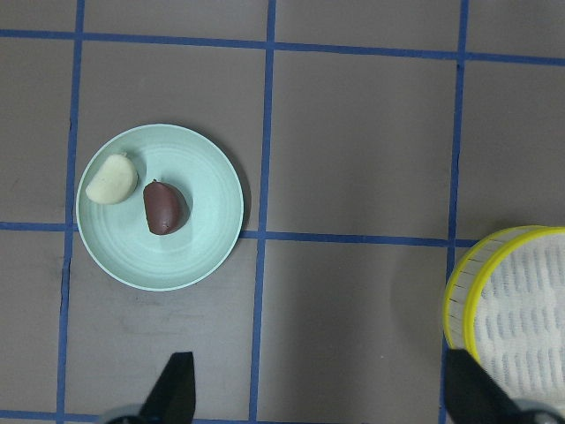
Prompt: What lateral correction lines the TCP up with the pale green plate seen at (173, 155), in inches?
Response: 6.0 in left.

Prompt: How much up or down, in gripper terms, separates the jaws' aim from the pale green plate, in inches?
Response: 3.7 in up.

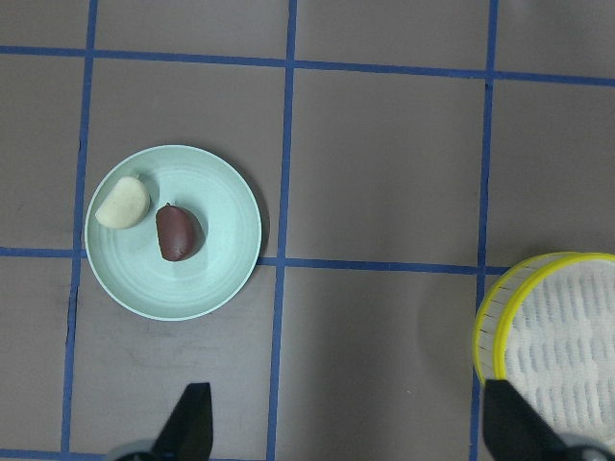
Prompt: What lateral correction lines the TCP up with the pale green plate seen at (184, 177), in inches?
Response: 6.4 in left.

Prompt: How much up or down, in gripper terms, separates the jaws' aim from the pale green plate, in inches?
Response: 3.3 in up.

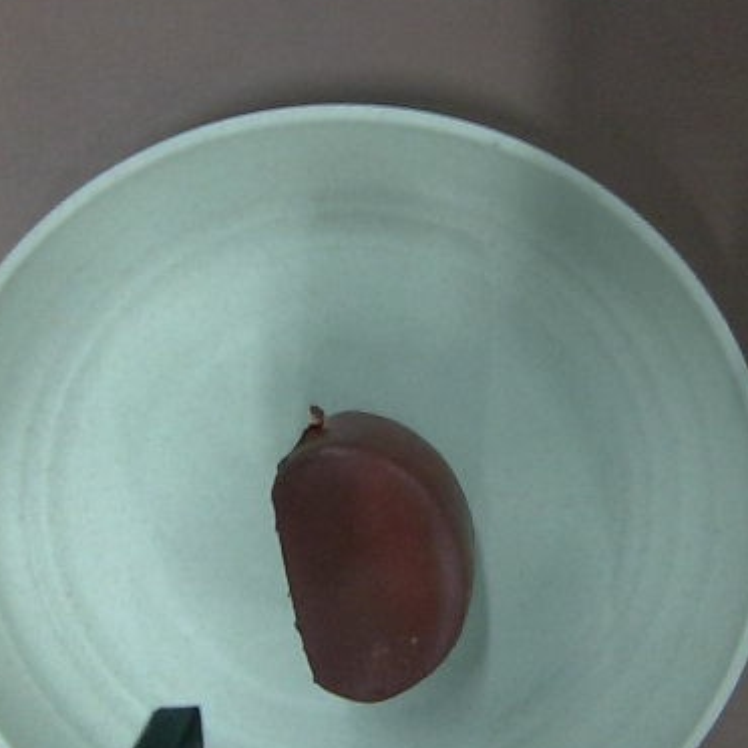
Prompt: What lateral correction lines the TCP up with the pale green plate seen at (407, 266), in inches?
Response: 0.5 in left.

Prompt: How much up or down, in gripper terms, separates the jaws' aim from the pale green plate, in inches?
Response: 3.2 in up.

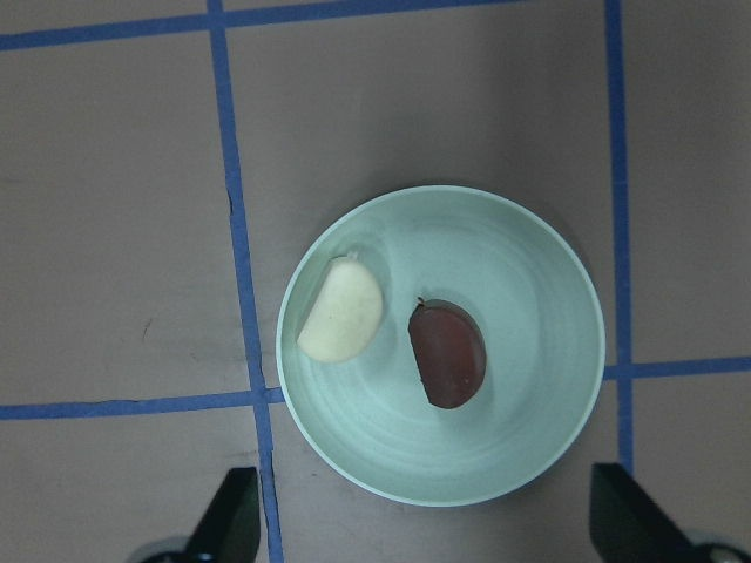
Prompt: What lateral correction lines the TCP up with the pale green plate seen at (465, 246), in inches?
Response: 1.7 in right.

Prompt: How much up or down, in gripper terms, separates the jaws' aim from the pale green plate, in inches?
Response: 2.4 in up.

